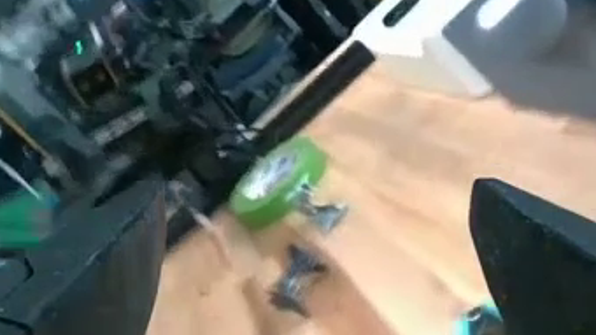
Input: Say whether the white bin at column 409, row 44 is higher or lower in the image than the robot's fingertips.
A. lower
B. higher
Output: B.
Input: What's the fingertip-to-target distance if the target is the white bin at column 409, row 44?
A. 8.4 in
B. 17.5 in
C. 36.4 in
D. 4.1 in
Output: B.
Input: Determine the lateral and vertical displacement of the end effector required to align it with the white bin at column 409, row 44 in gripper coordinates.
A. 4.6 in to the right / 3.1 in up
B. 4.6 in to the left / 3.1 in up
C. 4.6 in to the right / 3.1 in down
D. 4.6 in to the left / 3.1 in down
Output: C.
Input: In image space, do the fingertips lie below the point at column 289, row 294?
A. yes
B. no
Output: B.
